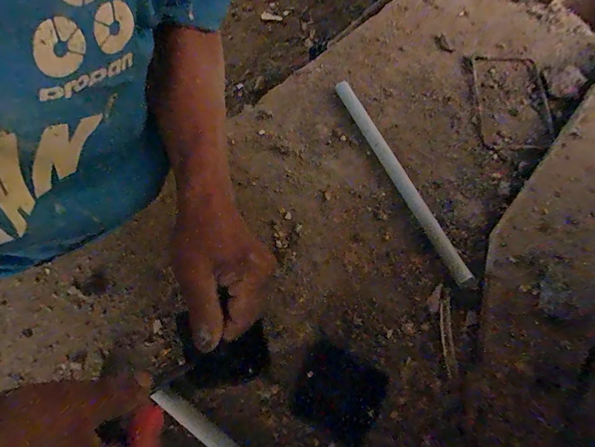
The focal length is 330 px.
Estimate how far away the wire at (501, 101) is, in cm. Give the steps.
Endpoints: (512, 57), (512, 151)
Real span ≈ 12.5 cm
Span in the image = 151 − 57 = 94 px
Distance = focal length × real span / span in the image = 330 × 12.5 / 94 = 43.9 cm
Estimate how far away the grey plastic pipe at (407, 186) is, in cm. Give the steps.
Endpoints: (337, 82), (469, 286)
Real span ≈ 29.1 cm
Span in the image = √((469 − 337)² + (286 − 82)²) = 243 px
Distance = focal length × real span / span in the image = 330 × 29.1 / 243 = 39.5 cm
